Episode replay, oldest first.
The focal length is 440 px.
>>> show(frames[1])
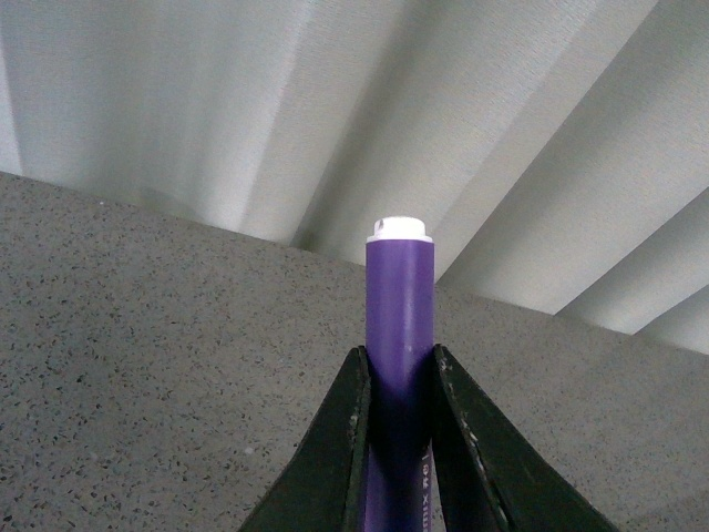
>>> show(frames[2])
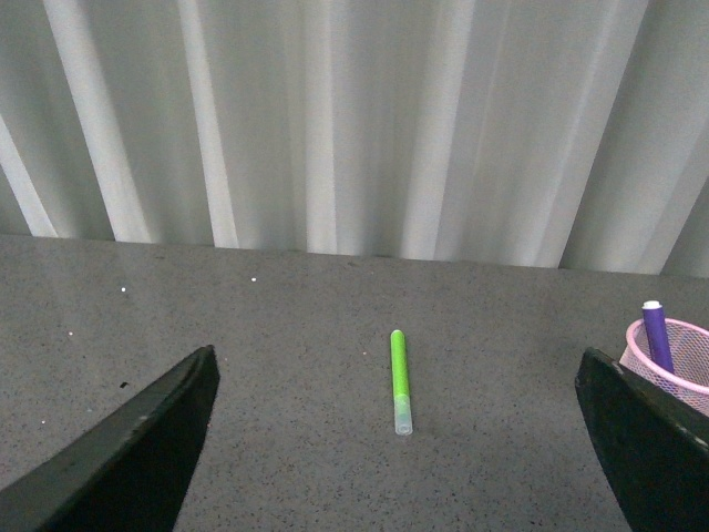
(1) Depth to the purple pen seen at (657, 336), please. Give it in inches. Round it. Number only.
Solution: 15
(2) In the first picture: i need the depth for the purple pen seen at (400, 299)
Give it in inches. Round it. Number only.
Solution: 4
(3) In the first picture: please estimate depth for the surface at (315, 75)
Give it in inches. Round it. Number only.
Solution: 11
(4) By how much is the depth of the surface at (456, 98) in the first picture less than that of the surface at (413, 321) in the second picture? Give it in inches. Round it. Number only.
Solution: 9
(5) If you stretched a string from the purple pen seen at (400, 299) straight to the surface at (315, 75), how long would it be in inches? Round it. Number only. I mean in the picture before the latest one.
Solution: 9
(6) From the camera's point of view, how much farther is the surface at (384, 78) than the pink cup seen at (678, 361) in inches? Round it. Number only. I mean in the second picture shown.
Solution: 6
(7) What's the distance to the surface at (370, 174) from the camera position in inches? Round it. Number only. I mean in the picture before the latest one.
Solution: 15
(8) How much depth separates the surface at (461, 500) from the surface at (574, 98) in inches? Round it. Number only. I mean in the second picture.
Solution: 7
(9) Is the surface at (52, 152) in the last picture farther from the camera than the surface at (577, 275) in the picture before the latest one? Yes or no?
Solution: Yes
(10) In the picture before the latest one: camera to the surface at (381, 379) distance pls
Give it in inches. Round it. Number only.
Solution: 4
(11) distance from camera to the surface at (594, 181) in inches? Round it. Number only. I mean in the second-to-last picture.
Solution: 15
